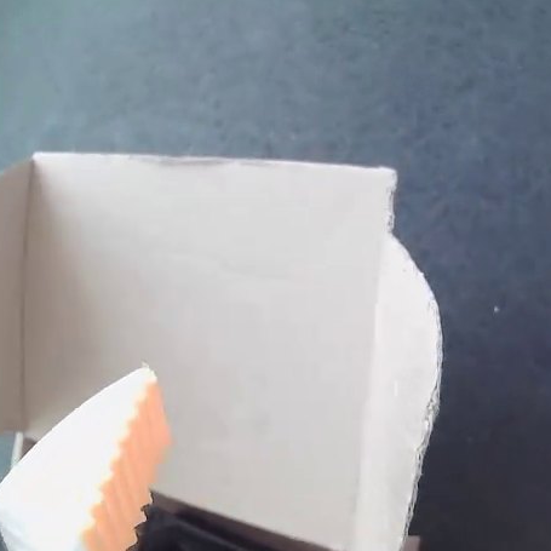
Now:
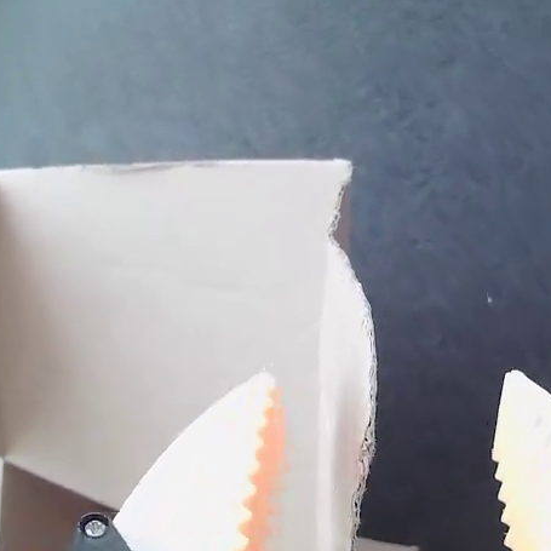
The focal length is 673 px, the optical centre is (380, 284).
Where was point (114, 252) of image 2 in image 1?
[159, 238]
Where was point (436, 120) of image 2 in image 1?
[452, 141]
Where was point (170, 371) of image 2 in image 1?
[208, 352]
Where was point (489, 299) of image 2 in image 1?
[496, 309]
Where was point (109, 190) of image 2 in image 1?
[158, 179]
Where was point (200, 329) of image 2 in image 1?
[243, 315]
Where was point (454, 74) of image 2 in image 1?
[471, 99]
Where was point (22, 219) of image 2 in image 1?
[63, 201]
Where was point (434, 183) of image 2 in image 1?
[448, 199]
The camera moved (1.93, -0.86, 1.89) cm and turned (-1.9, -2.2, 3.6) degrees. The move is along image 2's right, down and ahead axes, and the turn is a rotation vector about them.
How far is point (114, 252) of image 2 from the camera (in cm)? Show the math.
In image 1: (159, 238)
Lens distortion: too large to triangulate
Depth by eye ≈ 21.0 cm
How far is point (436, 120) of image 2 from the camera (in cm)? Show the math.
In image 1: (452, 141)
Lens distortion: too large to triangulate
Depth by eye ≈ 33.3 cm
